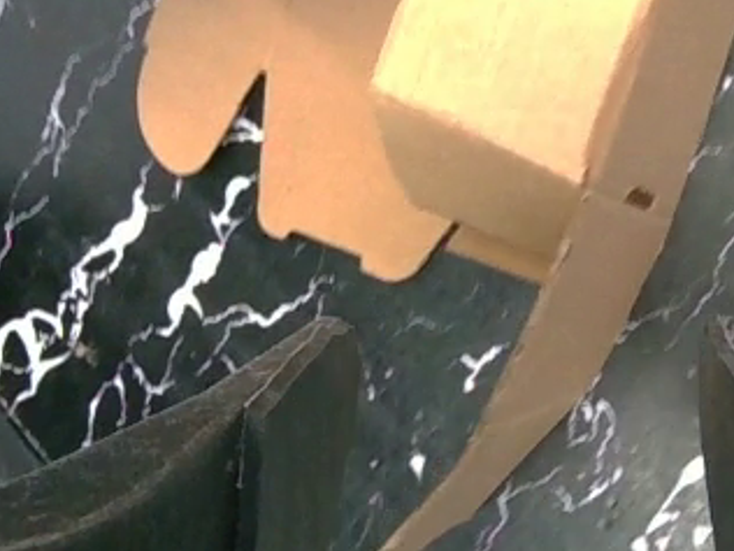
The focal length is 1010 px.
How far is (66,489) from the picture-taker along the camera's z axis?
91 millimetres

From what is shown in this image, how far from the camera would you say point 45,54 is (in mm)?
382

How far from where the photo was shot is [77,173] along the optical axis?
0.37 metres

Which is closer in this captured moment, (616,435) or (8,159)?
(616,435)

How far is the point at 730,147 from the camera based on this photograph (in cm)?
25.8

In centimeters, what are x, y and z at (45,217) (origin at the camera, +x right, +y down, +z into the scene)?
(-10.9, -2.1, 37.8)

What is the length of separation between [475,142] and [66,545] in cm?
13.8

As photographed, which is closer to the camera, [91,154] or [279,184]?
[279,184]

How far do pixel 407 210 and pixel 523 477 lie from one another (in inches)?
3.36

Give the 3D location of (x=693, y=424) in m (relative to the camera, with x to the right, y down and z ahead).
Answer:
(0.087, 0.040, 0.261)

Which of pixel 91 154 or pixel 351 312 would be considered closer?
pixel 351 312

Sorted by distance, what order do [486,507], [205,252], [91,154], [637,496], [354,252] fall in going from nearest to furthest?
[637,496]
[486,507]
[354,252]
[205,252]
[91,154]

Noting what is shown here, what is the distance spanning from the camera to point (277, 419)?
111 millimetres

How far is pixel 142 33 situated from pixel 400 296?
134 mm

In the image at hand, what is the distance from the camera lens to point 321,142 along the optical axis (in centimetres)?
32.2

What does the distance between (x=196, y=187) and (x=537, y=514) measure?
15.4 centimetres

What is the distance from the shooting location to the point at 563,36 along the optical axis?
18.9cm

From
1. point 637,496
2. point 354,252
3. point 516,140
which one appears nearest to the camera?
point 516,140

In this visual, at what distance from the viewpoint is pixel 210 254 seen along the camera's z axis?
0.34 metres

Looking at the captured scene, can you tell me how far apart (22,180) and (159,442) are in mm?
303

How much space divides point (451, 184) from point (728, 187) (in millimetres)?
86

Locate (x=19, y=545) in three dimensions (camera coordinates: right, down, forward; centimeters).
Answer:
(-2.2, 1.7, 7.1)

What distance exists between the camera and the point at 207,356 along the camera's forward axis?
34.0cm
